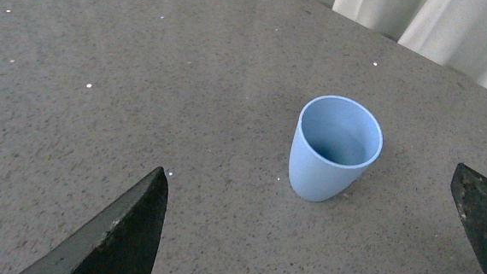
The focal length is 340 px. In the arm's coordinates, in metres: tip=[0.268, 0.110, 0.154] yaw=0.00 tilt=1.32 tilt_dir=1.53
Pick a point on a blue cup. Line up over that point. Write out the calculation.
Blue cup: pixel (338, 138)
Going straight down, the gripper lands: below the picture
Gap right in the picture ~ 0.093 m
Gap up in the picture ~ 0.173 m
Picture right, in the arm's axes = (cos(yaw), sin(yaw)) = (cos(0.00), sin(0.00)) = (1.000, 0.000)
Picture up, in the arm's axes = (-sin(yaw), cos(yaw)) = (0.000, 1.000)
Move = gap right * picture right + gap up * picture up = 0.093 * (1.000, 0.000) + 0.173 * (0.000, 1.000) = (0.093, 0.173) m
Target = tip + move = (0.268, 0.110) + (0.093, 0.173) = (0.361, 0.283) m
Distance to move = sqrt(0.093**2 + 0.173**2) = 0.196 m
Lined up to begin with (within 0.02 m)? 0.196 >= 0.02, so no
